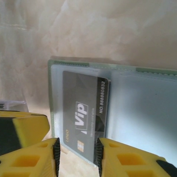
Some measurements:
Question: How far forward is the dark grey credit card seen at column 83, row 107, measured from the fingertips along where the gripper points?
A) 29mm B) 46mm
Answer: B

